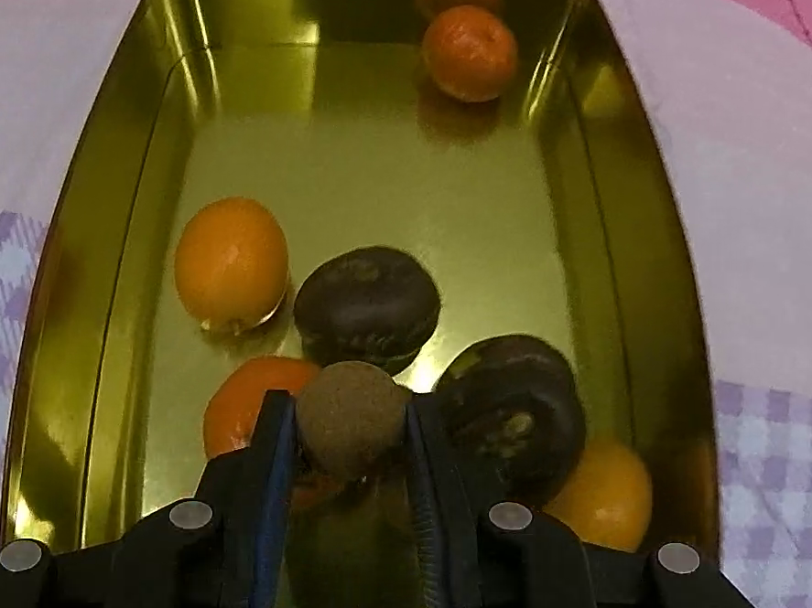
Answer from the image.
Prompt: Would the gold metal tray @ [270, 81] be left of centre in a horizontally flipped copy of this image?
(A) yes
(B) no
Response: (B) no

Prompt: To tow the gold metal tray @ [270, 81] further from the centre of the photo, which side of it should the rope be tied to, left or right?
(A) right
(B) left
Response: (B) left

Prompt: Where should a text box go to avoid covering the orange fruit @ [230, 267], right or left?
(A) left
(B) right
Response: (B) right

